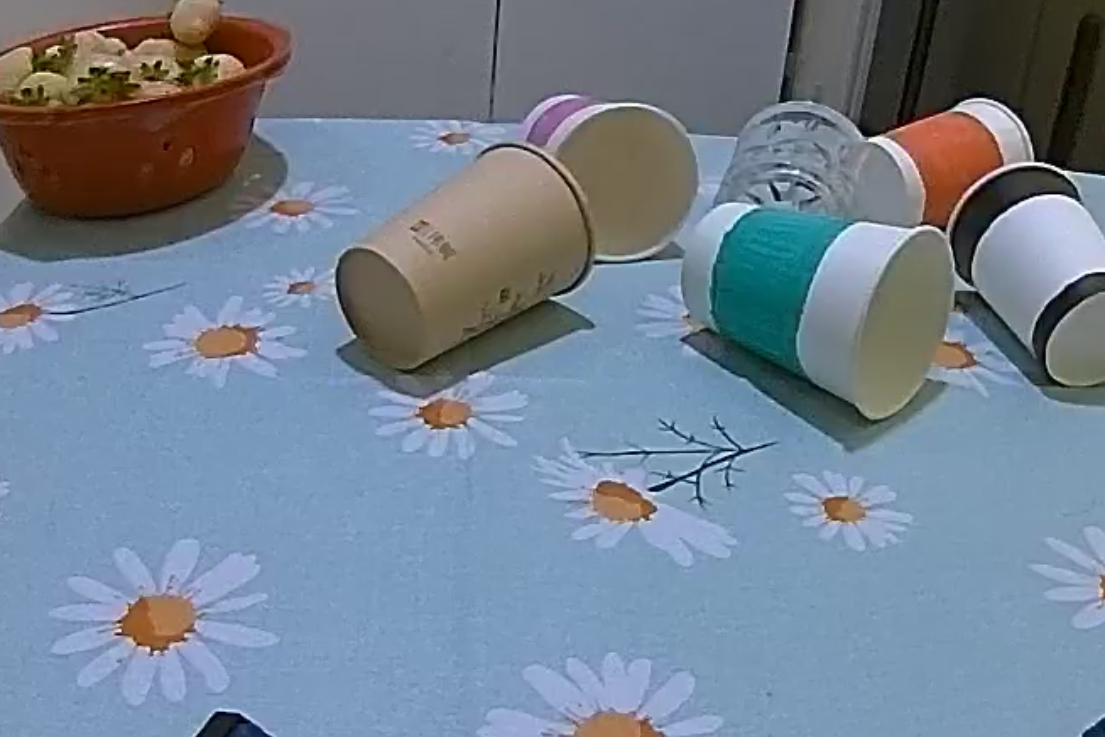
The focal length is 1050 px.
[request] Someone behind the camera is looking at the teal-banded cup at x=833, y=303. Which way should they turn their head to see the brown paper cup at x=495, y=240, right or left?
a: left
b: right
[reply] a: left
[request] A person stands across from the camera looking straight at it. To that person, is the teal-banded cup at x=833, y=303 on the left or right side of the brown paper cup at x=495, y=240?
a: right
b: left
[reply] b: left
